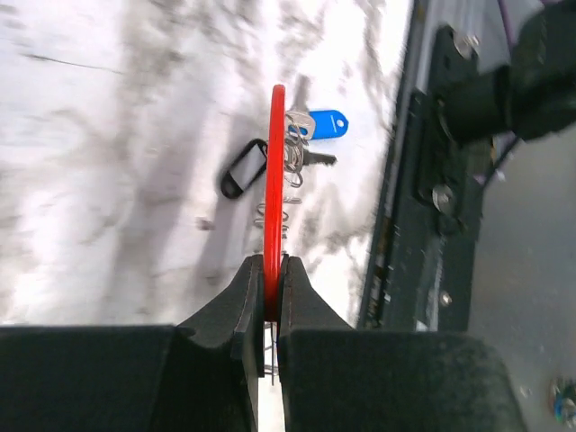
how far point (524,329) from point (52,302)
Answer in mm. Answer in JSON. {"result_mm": 483}
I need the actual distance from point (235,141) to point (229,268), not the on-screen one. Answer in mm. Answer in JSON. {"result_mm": 83}
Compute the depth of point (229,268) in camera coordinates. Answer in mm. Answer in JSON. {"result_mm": 225}
